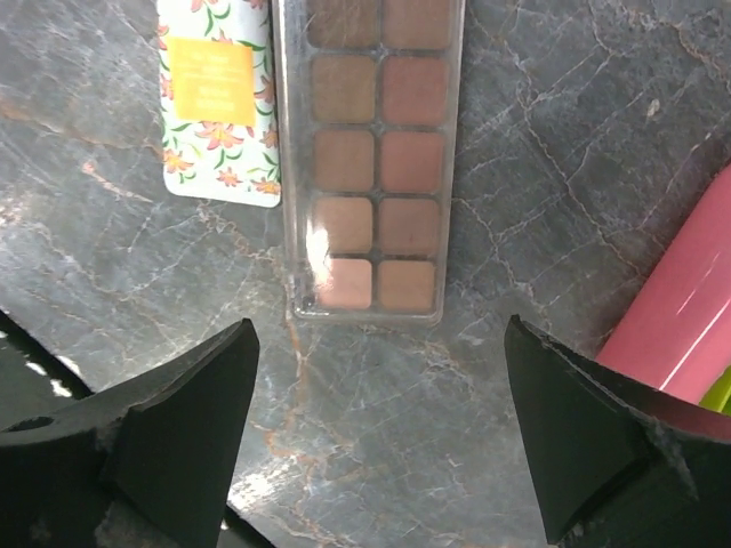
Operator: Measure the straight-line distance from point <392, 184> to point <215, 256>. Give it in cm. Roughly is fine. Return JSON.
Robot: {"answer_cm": 7}
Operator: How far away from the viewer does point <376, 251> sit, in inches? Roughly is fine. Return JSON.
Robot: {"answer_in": 7}
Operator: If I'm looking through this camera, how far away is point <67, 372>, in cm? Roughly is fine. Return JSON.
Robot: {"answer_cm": 20}
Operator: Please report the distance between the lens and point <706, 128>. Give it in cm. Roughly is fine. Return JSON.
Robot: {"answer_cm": 15}
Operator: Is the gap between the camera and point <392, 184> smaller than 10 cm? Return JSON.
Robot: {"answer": false}
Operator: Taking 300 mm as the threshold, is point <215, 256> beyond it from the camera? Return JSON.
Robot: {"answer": false}
